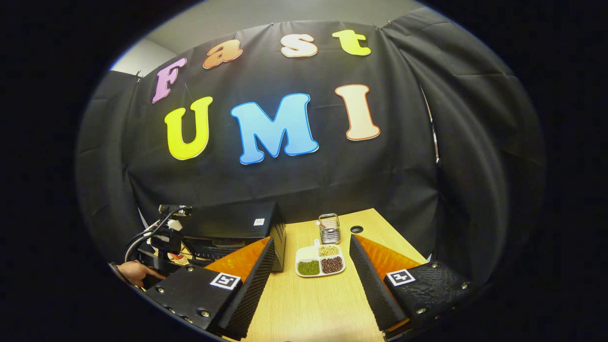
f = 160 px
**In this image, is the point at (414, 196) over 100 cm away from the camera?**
No

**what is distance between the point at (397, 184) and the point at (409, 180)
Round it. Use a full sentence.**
The point at (397, 184) and the point at (409, 180) sit about 7 cm from each other.

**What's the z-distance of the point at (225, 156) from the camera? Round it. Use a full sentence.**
From the look of it, the point at (225, 156) is 63 cm from the camera.

